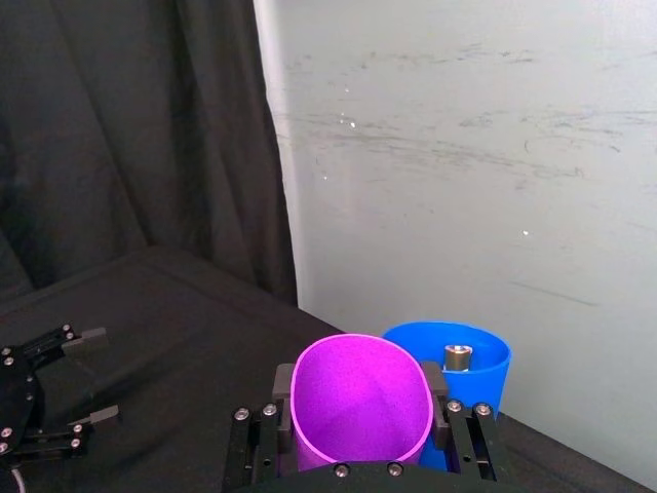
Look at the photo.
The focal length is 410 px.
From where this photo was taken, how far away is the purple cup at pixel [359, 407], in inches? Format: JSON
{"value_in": 6.6}
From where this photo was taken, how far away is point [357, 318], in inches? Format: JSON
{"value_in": 38.1}
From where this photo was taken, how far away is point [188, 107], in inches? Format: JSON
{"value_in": 29.7}
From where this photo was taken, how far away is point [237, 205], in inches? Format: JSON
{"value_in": 34.6}
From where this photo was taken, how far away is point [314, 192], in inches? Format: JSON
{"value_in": 35.0}
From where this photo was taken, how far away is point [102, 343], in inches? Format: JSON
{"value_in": 13.8}
